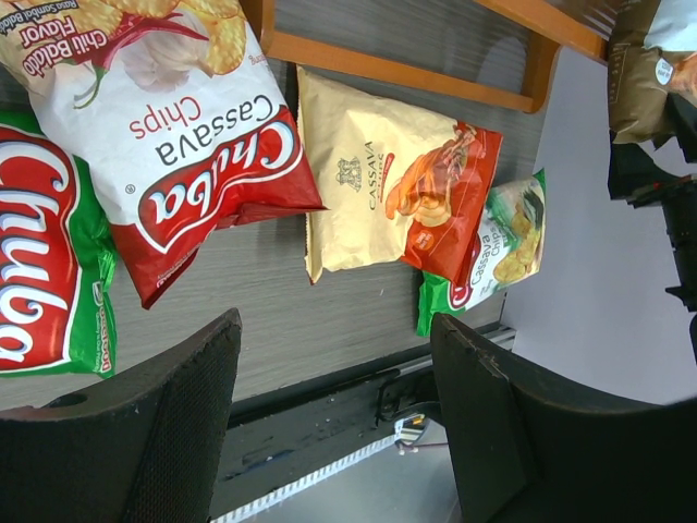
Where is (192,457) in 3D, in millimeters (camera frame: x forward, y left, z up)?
(97, 36, -44)

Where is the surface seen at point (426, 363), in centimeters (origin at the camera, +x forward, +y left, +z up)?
(66.9, -12.0, -15.5)

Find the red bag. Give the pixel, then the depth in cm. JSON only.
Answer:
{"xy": [186, 142], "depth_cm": 25.1}

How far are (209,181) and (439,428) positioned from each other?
630 mm

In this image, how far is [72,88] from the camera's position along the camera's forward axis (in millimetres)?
210

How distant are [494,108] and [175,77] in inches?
19.62

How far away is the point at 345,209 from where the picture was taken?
1.250ft

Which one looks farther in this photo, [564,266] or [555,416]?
[564,266]

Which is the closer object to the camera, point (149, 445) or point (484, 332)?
point (149, 445)

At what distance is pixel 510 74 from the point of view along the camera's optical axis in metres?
0.606

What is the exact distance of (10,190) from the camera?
211 mm

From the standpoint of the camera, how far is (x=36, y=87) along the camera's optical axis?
0.695 ft

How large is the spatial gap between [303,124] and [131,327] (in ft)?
0.731

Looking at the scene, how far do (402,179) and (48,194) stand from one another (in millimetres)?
309

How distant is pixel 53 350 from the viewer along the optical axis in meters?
0.241

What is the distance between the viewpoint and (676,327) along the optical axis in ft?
2.193

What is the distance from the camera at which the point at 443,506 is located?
0.855 m

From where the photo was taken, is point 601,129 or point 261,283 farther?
point 601,129
